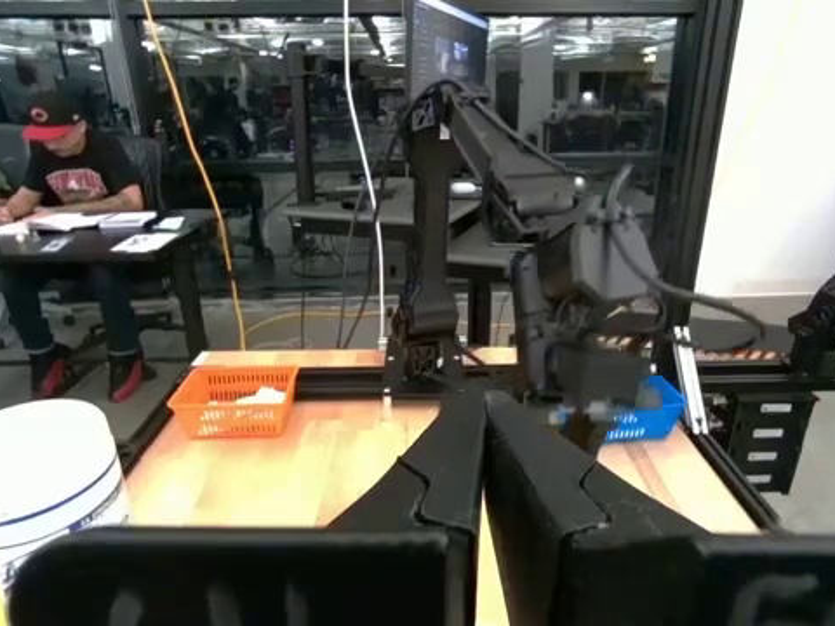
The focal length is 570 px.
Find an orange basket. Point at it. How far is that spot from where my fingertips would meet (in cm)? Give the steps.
Where the fingertips would meet: at (483, 417), depth ≈ 11.0 cm
Orange basket: at (211, 416), depth ≈ 74.6 cm
Forward = object depth − fingertip depth = 74.6 − 11.0 = 63.6 cm
Right of the fingertips ≈ -30.2 cm
Down from the fingertips ≈ 11.1 cm
Total distance = √(forward² + right² + down²) = √(63.6² + (-30.2)² + 11.1²) = 71.3 cm
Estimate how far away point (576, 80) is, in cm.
320.7
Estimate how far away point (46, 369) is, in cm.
240.2
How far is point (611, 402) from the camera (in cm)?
43.7
